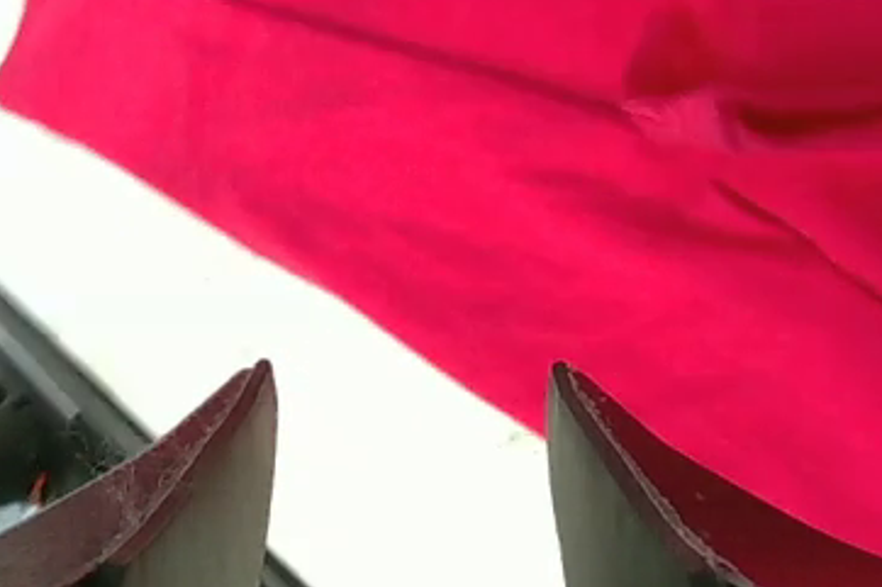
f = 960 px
### Do we move right or left to line up with the shirt at column 622, row 37?
right

### Is the shirt at column 622, row 37 still farther away than 9 in along the line the tool tip is pointing? Reply YES or NO.
NO

